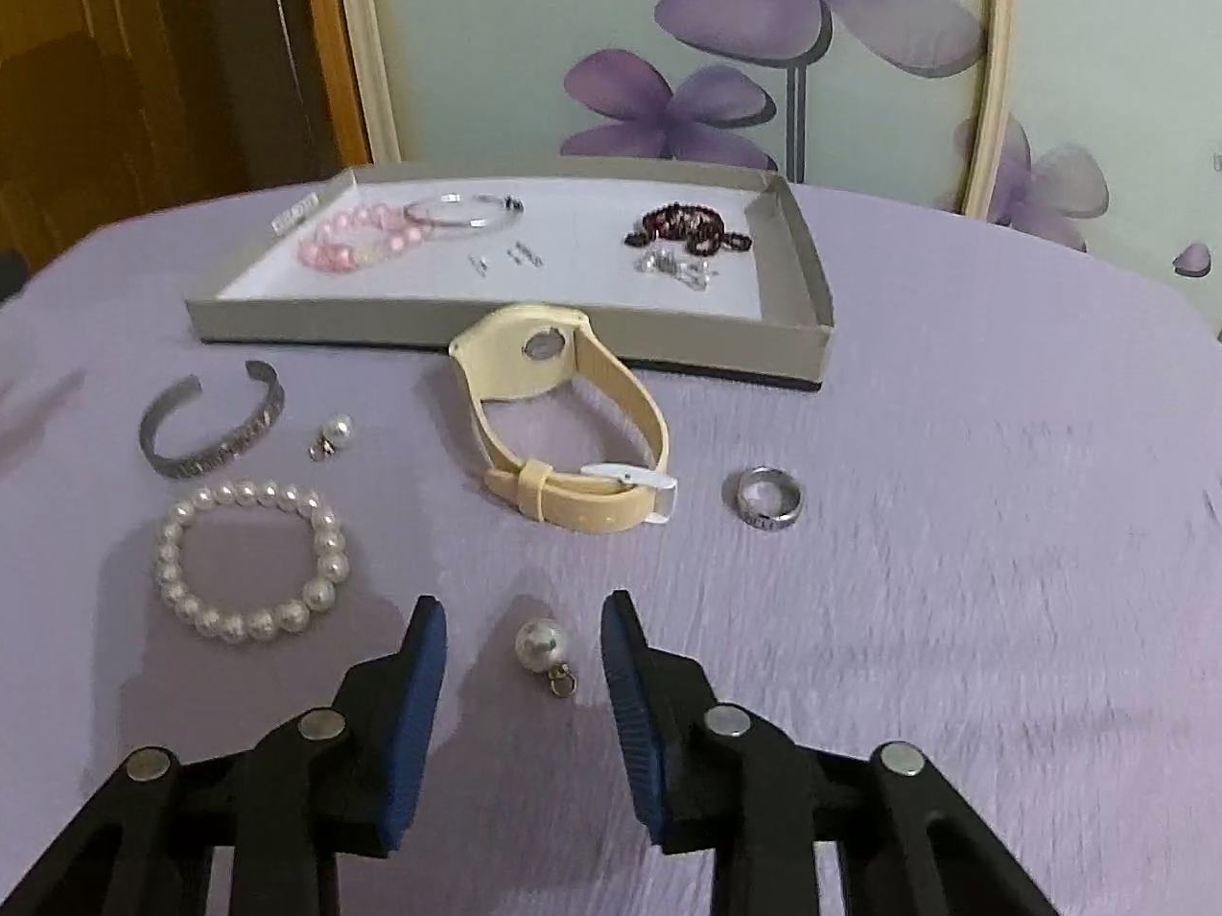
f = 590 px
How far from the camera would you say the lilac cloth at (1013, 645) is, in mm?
approximately 122 mm
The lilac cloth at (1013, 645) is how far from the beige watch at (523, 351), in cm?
approximately 18 cm
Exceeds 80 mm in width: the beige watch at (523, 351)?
no
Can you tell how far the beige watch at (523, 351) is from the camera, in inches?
approximately 8 in
